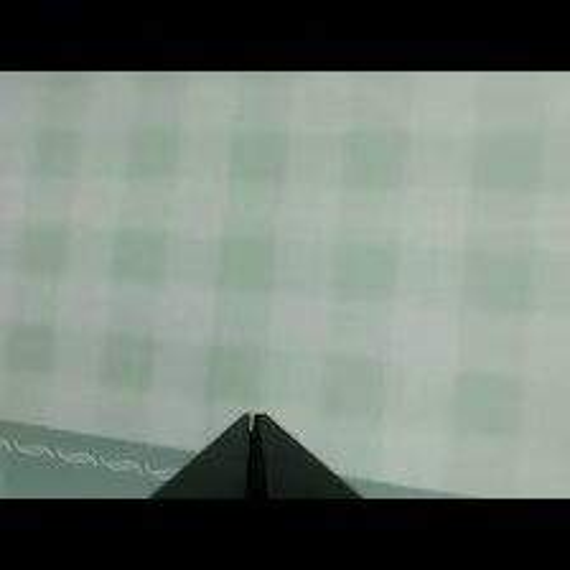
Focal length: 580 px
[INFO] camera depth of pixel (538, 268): 14.0 in
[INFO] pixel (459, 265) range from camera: 14.4 in
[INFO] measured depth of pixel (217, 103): 16.5 in
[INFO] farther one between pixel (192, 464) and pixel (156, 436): pixel (156, 436)
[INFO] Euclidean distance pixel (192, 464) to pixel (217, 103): 13.0 in
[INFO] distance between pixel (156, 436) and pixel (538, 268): 10.7 in
